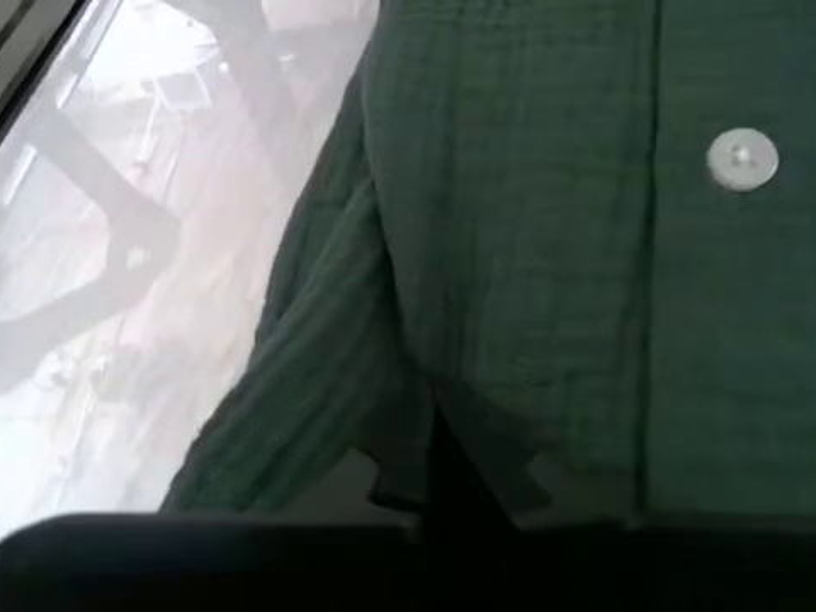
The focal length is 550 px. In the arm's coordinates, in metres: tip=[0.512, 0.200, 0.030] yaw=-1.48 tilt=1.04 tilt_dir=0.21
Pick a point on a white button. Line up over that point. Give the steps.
White button: at (743, 157)
Where the gripper would land: (436, 441)
Gap right in the image ≈ 0.072 m
Gap up in the image ≈ 0.044 m
Image right, in the arm's axes = (cos(yaw), sin(yaw)) = (cos(-1.48), sin(-1.48)) = (0.091, -0.996)
Image up, in the arm's axes = (-sin(yaw), cos(yaw)) = (0.996, 0.091)
Move = gap right * image right + gap up * image up = 0.072 * (0.091, -0.996) + 0.044 * (0.996, 0.091) = (0.050, -0.068) m
Goal = tip + move = (0.512, 0.200) + (0.050, -0.068) = (0.562, 0.132) m
Length of the move = sqrt(0.050^2 + (-0.068)^2) = 0.084 m
Lined up already (within 0.02 m)? 0.084 >= 0.02, so no
